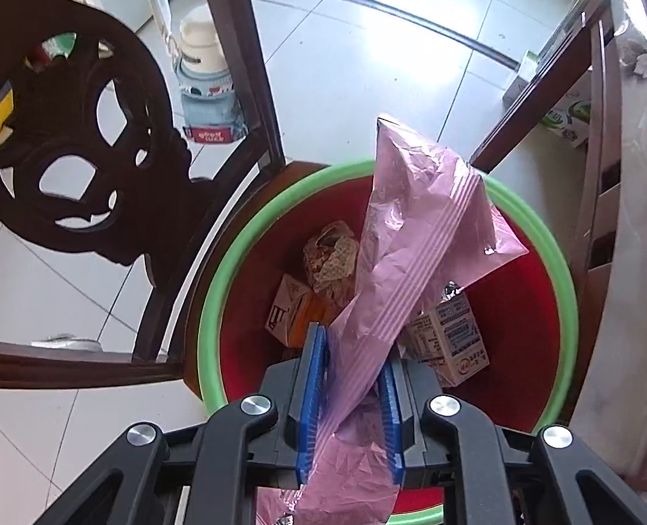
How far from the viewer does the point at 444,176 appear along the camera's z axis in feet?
0.354

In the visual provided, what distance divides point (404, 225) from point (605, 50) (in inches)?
18.30

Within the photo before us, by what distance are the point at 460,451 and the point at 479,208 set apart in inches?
3.06

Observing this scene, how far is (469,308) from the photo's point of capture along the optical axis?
319 millimetres

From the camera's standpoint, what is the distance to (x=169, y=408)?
2.637 feet

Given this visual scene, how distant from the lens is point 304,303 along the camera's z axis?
307 millimetres

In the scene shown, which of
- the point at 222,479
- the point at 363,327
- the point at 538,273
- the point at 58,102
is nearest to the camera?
the point at 222,479

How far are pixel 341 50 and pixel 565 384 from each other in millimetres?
1169

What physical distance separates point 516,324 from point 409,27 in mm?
1234

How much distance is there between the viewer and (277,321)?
320mm

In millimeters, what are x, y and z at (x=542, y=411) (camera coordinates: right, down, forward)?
(144, 103, 204)

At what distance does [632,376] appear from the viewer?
0.462 feet

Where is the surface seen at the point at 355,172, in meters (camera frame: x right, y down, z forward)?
(0.021, -0.059, 0.239)

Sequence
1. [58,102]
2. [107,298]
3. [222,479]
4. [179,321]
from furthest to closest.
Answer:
[107,298] → [179,321] → [58,102] → [222,479]

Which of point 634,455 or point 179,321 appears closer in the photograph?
point 634,455

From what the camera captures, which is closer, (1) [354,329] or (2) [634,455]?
(1) [354,329]

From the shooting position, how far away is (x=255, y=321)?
0.293 metres

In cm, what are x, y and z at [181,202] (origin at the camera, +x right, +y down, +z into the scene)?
(-14.3, -5.8, 35.0)

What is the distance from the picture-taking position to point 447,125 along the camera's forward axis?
1.008 m

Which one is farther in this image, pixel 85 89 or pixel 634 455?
pixel 85 89

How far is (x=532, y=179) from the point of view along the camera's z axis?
3.208ft

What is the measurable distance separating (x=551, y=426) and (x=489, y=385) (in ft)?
0.870

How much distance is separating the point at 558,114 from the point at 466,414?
126.3 cm
